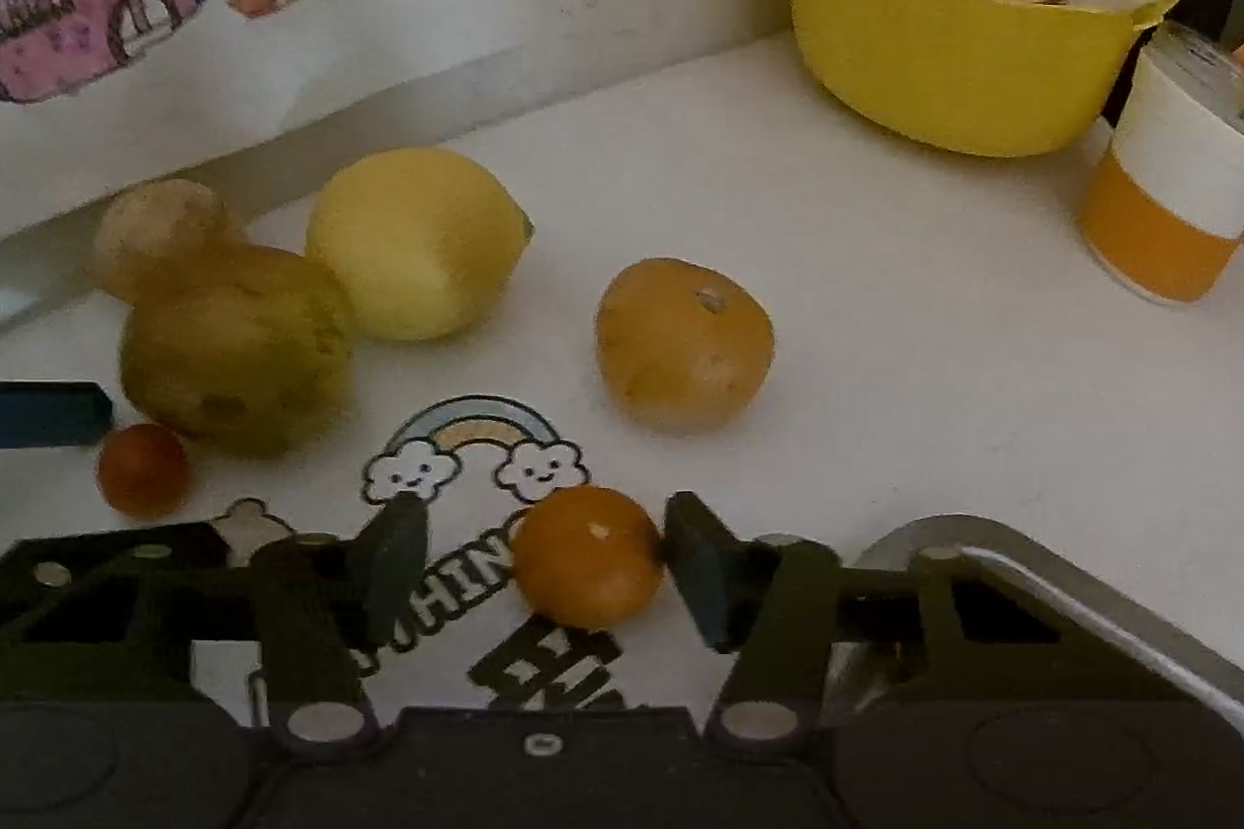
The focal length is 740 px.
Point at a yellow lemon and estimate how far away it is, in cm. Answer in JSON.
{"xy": [423, 236], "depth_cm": 19.1}
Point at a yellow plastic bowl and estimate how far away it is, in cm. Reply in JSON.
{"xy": [966, 71], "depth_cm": 25.0}
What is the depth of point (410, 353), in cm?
21.8
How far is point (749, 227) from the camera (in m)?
0.265
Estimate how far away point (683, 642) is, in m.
0.157
